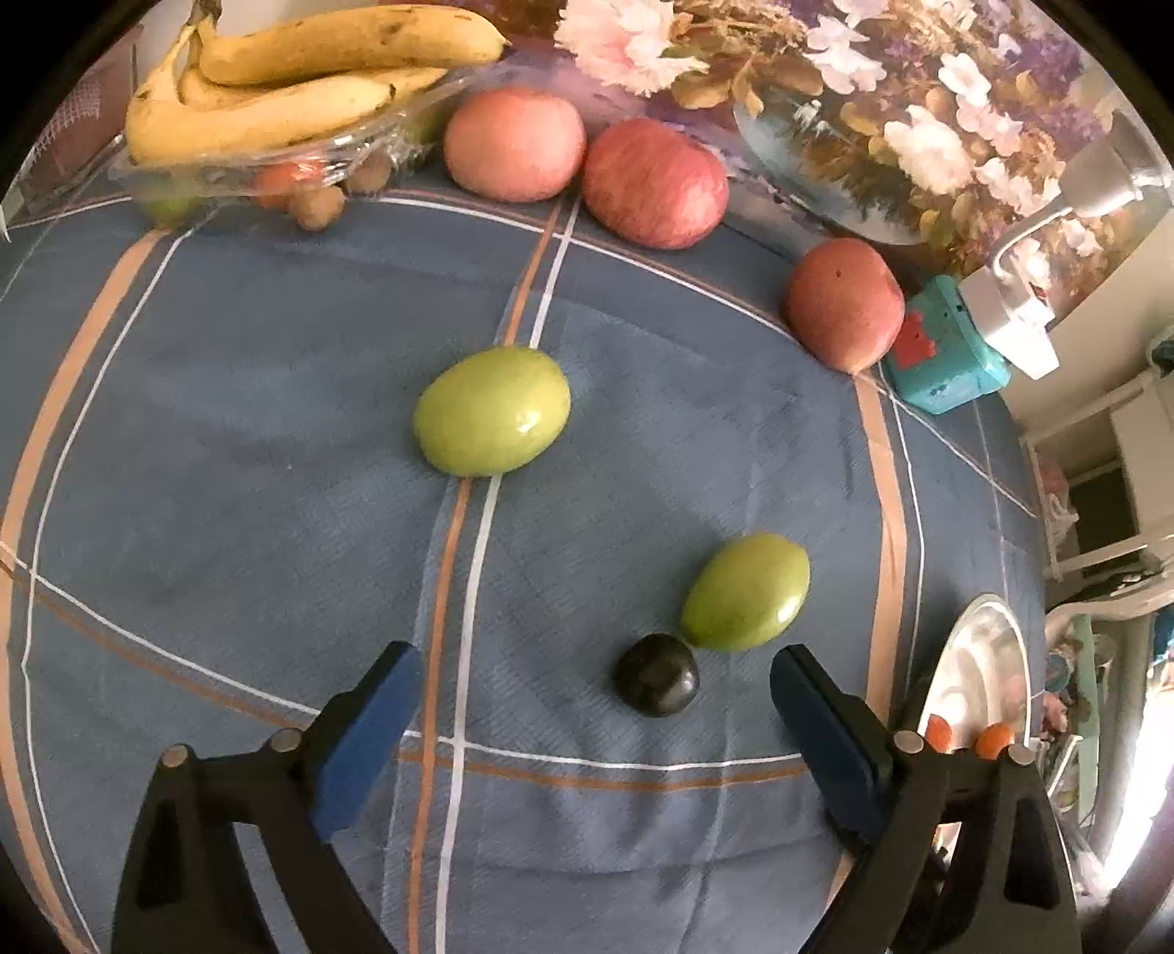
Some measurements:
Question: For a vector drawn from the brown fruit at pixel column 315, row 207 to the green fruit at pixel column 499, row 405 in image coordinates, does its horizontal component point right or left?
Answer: right

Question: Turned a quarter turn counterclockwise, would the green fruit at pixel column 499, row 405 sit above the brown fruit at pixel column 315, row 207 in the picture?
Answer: yes

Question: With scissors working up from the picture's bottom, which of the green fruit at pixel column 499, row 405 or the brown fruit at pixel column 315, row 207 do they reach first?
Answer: the green fruit

